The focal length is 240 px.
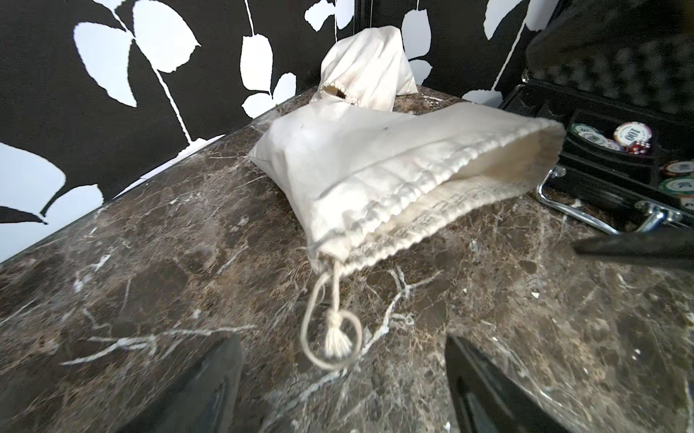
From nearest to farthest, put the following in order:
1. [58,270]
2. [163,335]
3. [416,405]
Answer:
[416,405] → [163,335] → [58,270]

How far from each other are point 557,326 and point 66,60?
57.9cm

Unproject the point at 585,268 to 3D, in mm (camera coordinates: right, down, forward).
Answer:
(260, 59, 258)

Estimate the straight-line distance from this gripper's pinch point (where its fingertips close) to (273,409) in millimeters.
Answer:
149

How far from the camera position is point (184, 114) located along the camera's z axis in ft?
1.30

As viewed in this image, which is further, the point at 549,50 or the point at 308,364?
the point at 308,364

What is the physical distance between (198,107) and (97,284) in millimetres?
281

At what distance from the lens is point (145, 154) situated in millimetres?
379

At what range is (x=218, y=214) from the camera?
1.044ft

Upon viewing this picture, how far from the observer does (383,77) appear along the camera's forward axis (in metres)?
0.41

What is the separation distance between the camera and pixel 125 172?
0.37m

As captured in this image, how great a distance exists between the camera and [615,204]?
288 millimetres

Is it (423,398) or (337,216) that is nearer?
(337,216)

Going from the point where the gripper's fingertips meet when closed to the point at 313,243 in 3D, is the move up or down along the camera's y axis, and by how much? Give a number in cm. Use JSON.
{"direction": "up", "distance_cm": 3.6}

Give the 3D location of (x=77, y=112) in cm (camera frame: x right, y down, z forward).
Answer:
(-32.8, -11.4, 30.2)

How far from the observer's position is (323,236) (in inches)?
4.36

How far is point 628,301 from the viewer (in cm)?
23.6

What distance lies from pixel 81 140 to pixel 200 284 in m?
0.25

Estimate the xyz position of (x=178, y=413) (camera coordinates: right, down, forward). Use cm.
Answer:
(-4.2, 5.0, 6.3)

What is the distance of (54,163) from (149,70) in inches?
6.41

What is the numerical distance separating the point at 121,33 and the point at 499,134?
16.97 inches

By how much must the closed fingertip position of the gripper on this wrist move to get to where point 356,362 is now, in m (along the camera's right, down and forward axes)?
(0.013, 0.074, 0.117)

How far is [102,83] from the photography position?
308 mm

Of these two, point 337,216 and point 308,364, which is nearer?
point 337,216

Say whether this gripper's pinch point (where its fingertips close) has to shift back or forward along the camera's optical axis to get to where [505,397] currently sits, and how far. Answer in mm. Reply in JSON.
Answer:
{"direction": "back", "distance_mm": 33}

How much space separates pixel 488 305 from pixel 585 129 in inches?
14.43

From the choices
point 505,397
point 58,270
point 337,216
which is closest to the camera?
point 505,397
